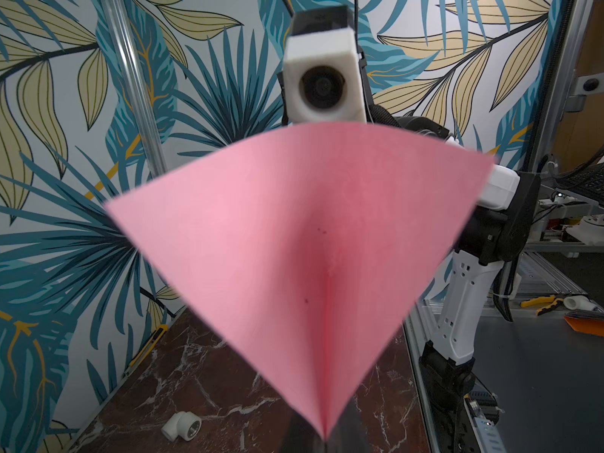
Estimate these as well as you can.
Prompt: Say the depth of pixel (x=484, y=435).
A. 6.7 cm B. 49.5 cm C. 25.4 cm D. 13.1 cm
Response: A

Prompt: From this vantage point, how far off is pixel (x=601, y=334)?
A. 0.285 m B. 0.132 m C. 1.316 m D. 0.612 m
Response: D

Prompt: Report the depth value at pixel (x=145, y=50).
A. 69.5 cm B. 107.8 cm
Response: A

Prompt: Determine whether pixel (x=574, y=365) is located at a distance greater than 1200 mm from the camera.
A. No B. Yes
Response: A

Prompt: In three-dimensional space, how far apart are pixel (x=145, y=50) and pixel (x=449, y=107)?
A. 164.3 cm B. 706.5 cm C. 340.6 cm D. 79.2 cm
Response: D

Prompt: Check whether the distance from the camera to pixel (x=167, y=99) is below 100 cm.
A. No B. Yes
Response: B

